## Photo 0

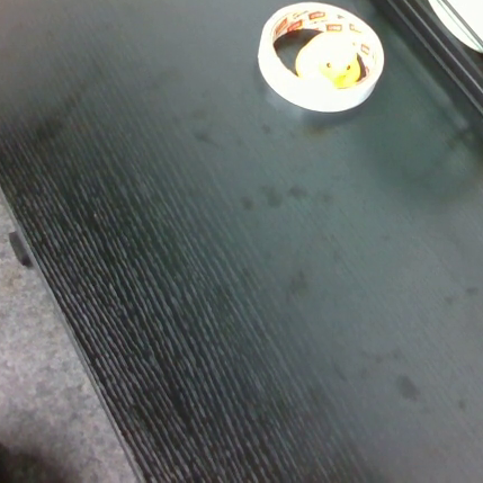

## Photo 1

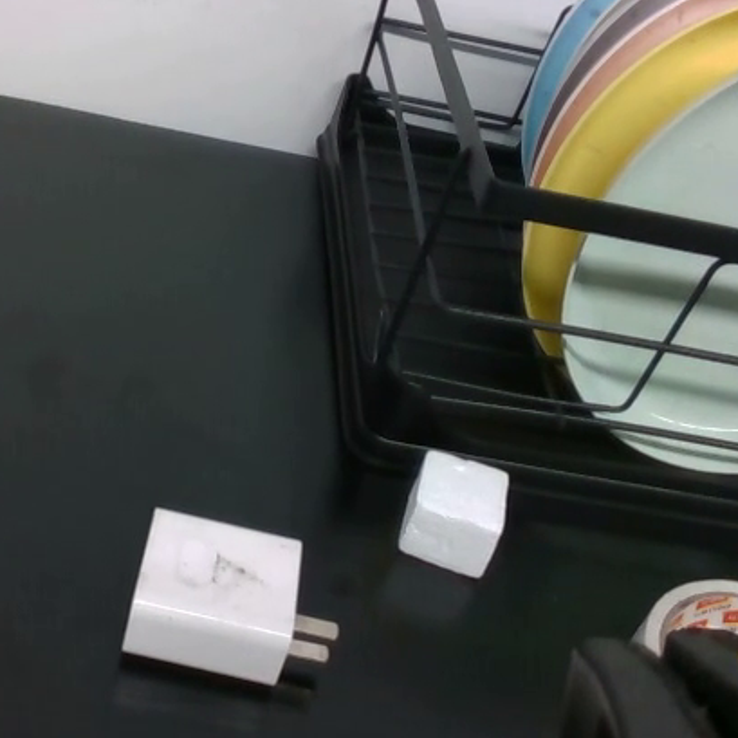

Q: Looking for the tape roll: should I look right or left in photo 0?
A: Right.
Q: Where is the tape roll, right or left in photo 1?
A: Right.
